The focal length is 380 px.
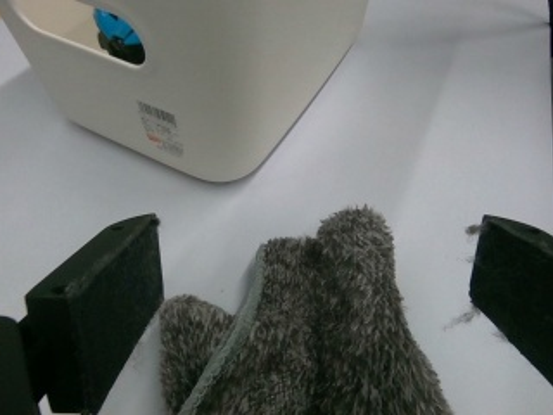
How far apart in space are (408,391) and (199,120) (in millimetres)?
158

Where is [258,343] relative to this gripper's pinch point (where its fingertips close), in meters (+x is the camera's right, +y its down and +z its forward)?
(-0.019, 0.045, 0.032)

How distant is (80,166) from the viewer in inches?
10.35

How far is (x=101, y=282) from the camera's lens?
7.1 cm

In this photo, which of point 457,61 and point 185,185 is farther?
point 457,61

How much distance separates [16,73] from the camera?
0.321 m

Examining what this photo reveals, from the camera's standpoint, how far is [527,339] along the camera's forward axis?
0.082 meters

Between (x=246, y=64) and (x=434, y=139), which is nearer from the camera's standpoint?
(x=246, y=64)

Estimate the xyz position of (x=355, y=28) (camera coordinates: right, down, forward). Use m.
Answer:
(0.071, -0.161, 0.335)

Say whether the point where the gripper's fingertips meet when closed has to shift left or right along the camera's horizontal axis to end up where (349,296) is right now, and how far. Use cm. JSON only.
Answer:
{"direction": "right", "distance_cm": 1.9}

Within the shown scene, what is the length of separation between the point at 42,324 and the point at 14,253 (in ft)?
0.648

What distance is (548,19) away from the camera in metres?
0.402

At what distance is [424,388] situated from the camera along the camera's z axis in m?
0.126

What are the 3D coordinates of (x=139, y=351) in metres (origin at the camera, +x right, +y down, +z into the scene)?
(-0.070, 0.073, 0.191)

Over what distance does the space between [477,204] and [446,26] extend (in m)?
0.233

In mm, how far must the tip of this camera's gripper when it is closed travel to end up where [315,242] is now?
85

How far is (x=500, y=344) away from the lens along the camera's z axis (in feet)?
0.652

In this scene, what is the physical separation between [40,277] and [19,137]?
0.124 metres

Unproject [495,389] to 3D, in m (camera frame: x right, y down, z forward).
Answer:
(0.110, 0.092, 0.186)

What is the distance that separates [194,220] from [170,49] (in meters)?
0.107

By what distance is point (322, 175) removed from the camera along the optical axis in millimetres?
264

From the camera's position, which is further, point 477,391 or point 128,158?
point 128,158

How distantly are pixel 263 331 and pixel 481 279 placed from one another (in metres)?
0.086

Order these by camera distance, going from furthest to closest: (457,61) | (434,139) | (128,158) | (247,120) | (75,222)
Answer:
(457,61) > (434,139) > (128,158) > (75,222) > (247,120)

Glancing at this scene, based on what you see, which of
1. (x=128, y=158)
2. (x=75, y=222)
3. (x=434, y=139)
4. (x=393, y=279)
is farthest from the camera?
(x=434, y=139)

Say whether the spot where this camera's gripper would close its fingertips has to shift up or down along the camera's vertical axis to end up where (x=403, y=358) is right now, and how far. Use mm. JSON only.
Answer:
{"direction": "down", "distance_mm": 45}

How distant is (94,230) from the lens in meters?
0.233
